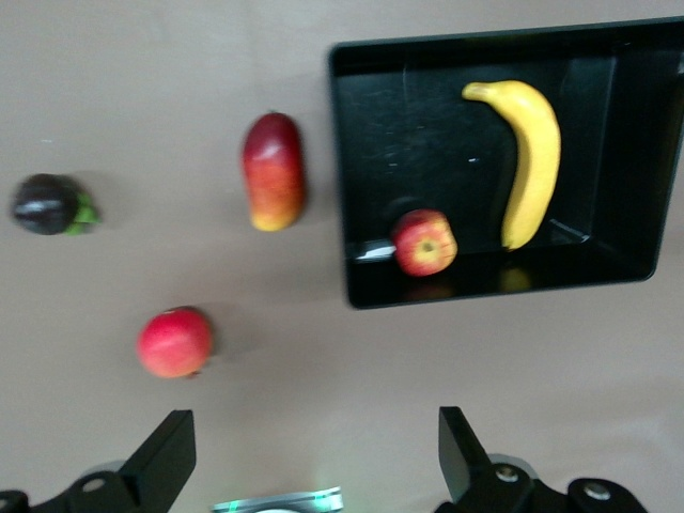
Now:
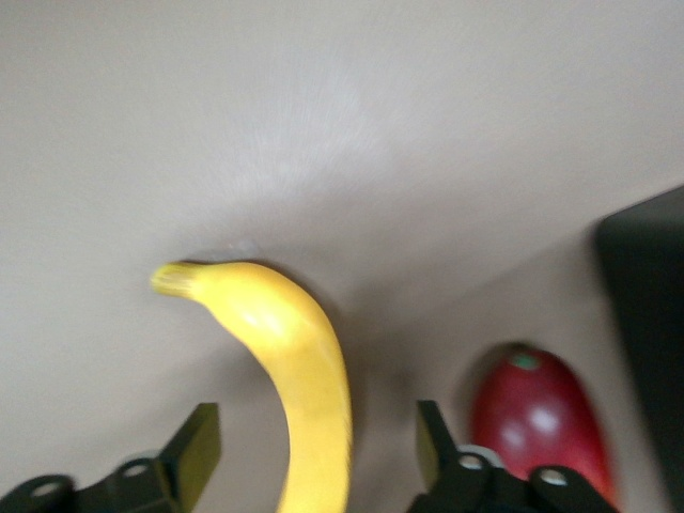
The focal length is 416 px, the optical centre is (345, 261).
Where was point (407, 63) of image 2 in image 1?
out of view
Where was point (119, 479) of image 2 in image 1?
on the gripper
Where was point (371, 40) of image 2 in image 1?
out of view
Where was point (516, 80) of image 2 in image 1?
out of view
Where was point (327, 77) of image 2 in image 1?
out of view
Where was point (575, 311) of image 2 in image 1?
[321, 111]
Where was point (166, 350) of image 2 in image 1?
[97, 58]
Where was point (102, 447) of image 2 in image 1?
[48, 104]
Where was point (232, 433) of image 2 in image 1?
[125, 120]
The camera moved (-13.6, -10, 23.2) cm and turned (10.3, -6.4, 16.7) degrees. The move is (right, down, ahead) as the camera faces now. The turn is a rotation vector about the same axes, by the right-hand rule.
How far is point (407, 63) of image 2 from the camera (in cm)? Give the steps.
In image 1: out of view, so can't triangulate
Depth by eye ≈ 20.4 cm
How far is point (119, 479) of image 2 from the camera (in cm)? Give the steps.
In image 1: it moves with the camera, so can't triangulate
Depth by eye ≈ 10.5 cm
